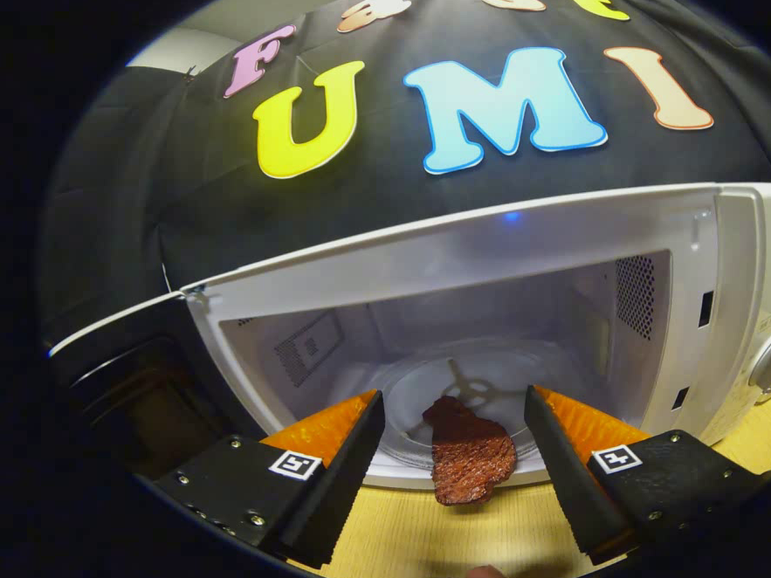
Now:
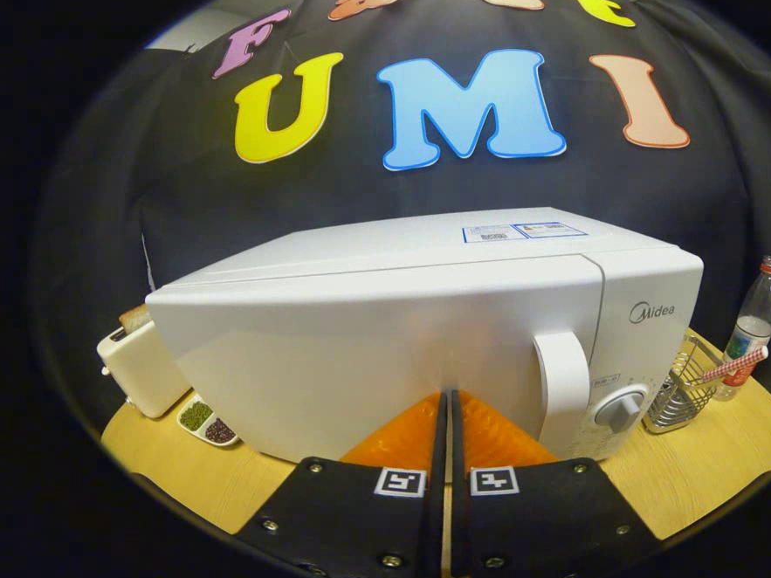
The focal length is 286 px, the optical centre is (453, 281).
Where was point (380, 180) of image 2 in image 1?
[422, 185]
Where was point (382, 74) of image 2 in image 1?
[408, 79]
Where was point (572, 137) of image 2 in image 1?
[609, 126]
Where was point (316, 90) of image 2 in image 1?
[341, 99]
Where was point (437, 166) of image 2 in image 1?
[482, 165]
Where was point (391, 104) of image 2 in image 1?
[424, 107]
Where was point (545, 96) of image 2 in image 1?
[576, 89]
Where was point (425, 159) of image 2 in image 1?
[469, 159]
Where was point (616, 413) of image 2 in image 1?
[768, 366]
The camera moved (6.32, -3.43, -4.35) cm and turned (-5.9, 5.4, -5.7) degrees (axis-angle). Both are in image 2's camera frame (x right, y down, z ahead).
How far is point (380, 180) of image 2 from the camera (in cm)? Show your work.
Same point in image 1: (422, 185)
Lens distortion: too large to triangulate
Depth by eye ≈ 49.0 cm
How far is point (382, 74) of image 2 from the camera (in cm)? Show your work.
Same point in image 1: (408, 79)
Lens distortion: too large to triangulate
Depth by eye ≈ 41.2 cm
